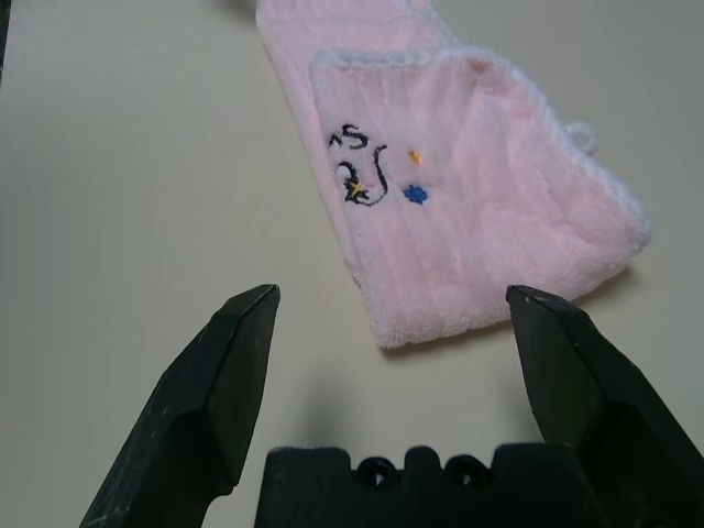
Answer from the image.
(1) distance from camera to the spot at pixel (349, 343)? Reply in plain English.
Solution: The depth of the spot at pixel (349, 343) is 17.1 centimeters.
(2) Relative to the spot at pixel (295, 457), how far back does the spot at pixel (57, 70) sit? Reply in plain English.
Solution: Relative to the camera, the spot at pixel (57, 70) is deeper than the spot at pixel (295, 457) by 19.4 centimeters.
(3) Which is the closer of the two, the spot at pixel (42, 288) or the spot at pixel (558, 298)? Reply in plain English.
Solution: Of the spot at pixel (42, 288) and the spot at pixel (558, 298), the shallower in depth is the spot at pixel (558, 298).
(4) Estimate the distance between the camera and the spot at pixel (505, 226). Reply in plain English.
Solution: The picture puts the spot at pixel (505, 226) at a depth of 19.6 centimeters.
(5) Between the spot at pixel (558, 298) and the spot at pixel (349, 343), what's the distance? Reply in plain English.
Solution: distance from the spot at pixel (558, 298) to the spot at pixel (349, 343) is roughly 8.4 centimeters
